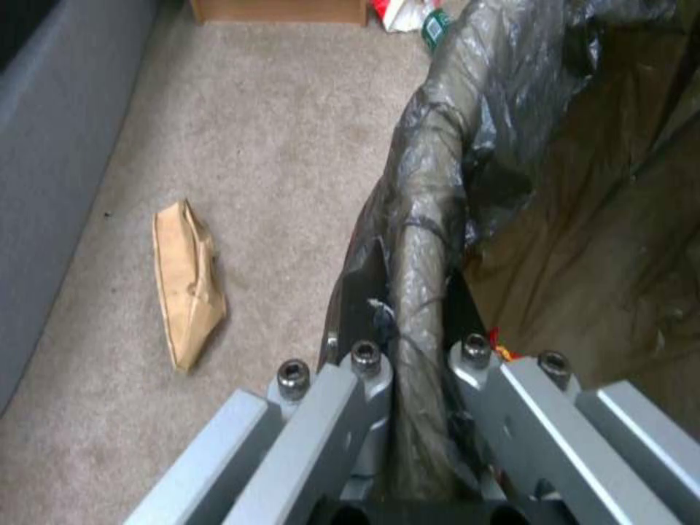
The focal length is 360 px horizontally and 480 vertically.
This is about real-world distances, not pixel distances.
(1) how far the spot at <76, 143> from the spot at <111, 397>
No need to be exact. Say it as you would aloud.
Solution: Three hundred twenty-one millimetres.
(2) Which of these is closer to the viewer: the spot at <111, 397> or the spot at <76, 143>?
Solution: The spot at <111, 397>.
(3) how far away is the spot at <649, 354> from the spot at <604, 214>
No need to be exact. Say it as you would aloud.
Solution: Seventy-five millimetres.
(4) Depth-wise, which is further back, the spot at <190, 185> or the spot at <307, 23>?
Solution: The spot at <307, 23>.
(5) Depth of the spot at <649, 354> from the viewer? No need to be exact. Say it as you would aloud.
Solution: Two hundred thirty-one millimetres.
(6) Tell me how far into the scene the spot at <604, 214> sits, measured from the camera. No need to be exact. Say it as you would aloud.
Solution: Two hundred twenty-eight millimetres.
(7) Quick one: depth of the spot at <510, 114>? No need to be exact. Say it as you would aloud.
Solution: One hundred forty-one millimetres.
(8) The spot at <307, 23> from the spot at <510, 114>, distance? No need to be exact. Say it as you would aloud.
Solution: Eight hundred fourteen millimetres.
